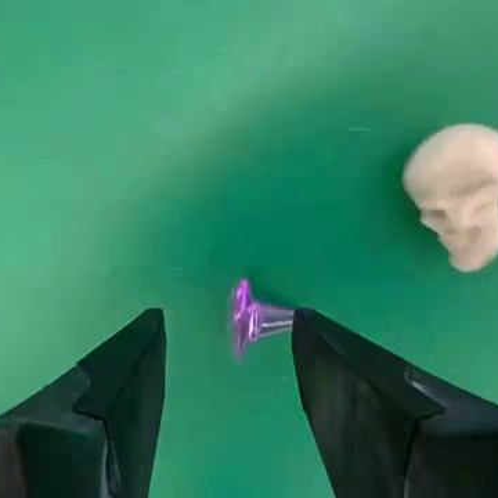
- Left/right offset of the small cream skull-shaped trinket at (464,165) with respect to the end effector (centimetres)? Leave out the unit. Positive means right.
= 4.9
